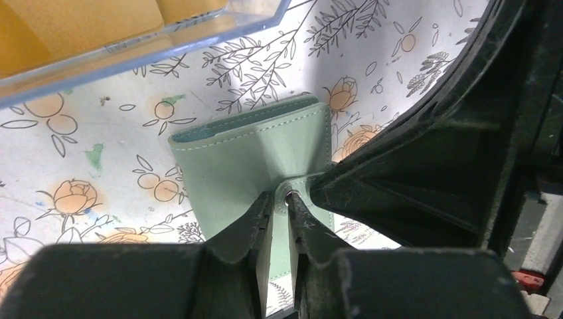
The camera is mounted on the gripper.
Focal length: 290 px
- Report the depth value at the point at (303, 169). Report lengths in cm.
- Approximately 15.2 cm.
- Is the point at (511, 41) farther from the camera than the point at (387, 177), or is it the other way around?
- The point at (387, 177).
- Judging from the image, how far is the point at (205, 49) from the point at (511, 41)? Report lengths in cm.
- Approximately 10.4 cm.
